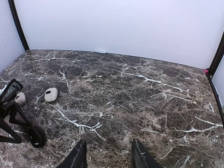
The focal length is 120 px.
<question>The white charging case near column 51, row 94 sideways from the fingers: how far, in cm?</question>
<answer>18.5 cm to the left</answer>
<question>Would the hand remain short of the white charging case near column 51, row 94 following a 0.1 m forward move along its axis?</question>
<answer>yes</answer>
